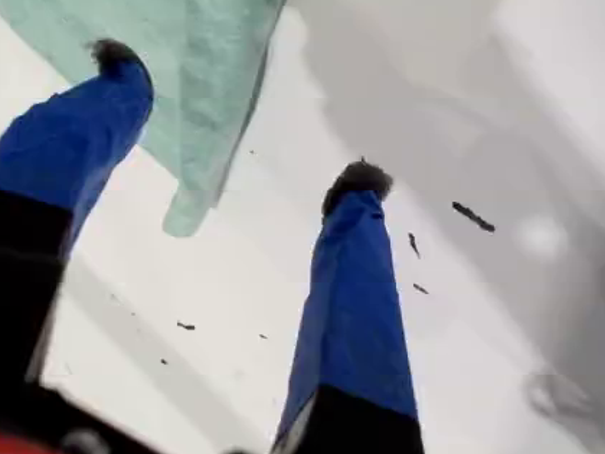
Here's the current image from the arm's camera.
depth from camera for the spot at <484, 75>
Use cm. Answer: 17.5cm
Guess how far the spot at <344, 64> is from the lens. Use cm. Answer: 19.2cm
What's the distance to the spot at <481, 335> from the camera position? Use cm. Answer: 20.5cm
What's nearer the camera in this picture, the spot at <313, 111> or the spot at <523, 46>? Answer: the spot at <523, 46>
